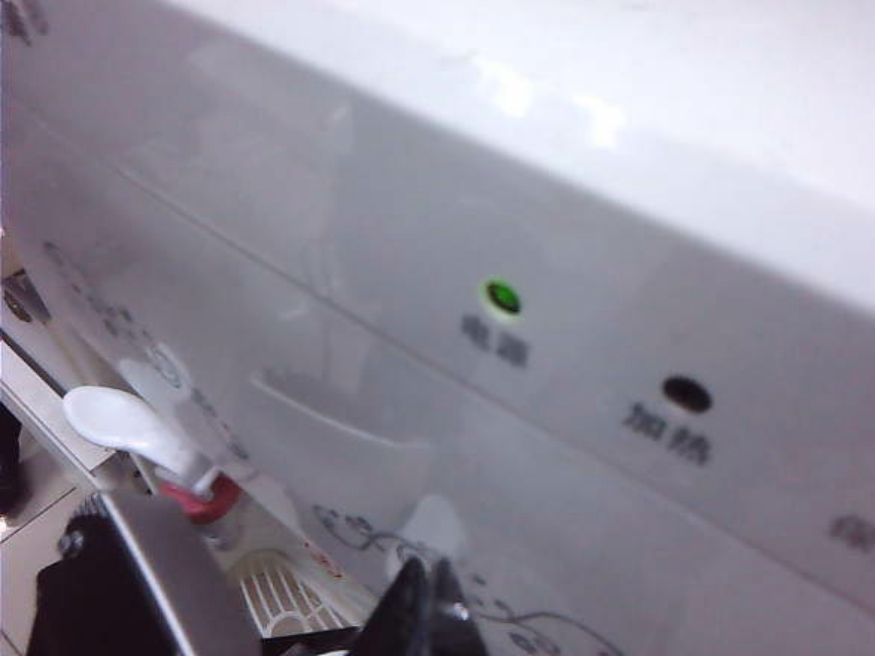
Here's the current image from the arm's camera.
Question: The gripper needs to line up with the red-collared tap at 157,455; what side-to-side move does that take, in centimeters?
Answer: Looks like 10.1cm to the left.

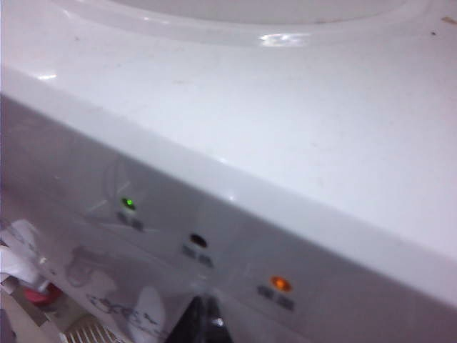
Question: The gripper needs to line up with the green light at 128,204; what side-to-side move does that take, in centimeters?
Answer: Looks like 2.2cm to the left.

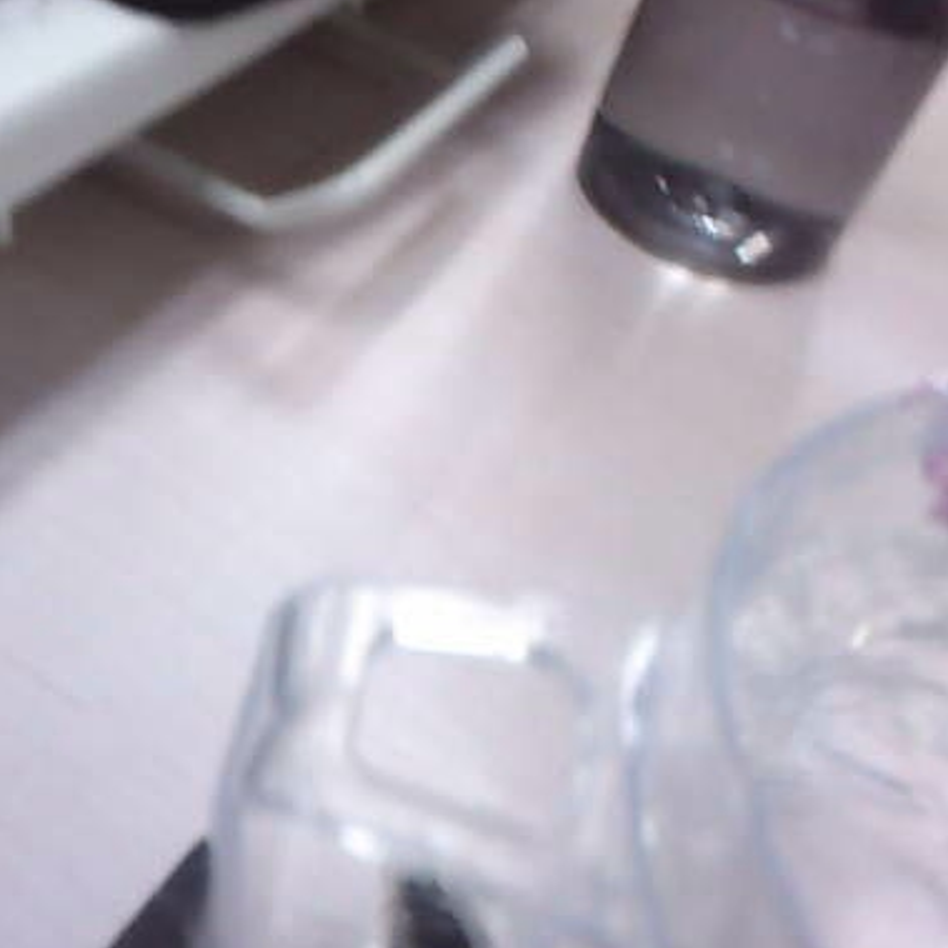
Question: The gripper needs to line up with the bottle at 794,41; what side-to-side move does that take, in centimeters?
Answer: Looks like 8.9cm to the right.

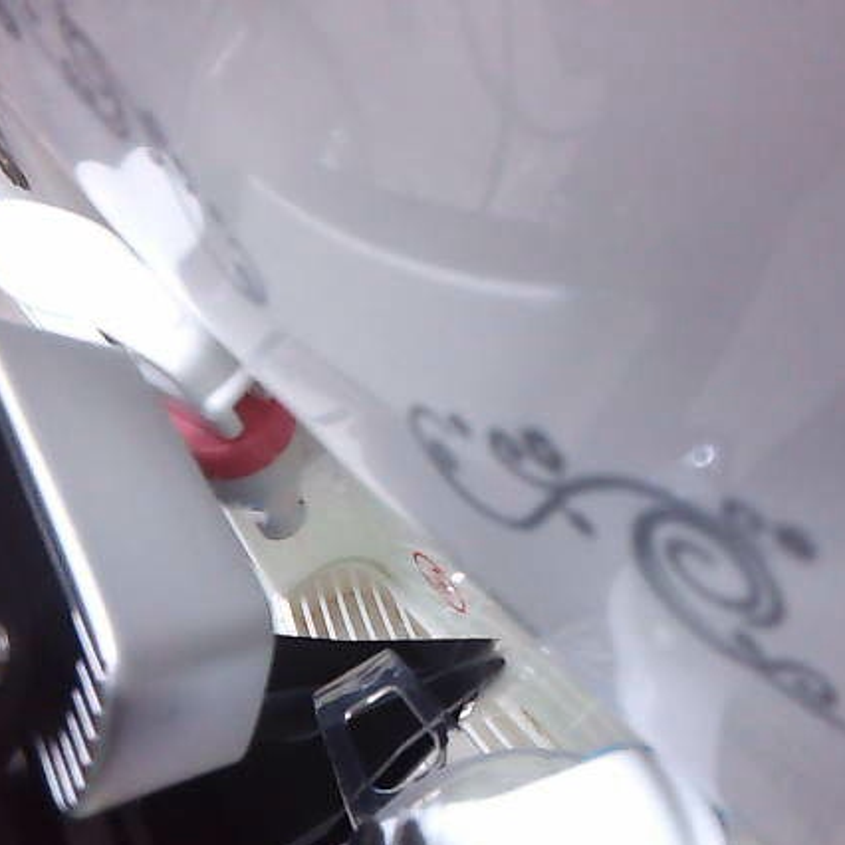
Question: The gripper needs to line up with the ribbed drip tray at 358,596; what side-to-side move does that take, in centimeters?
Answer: Looks like 3.7cm to the left.

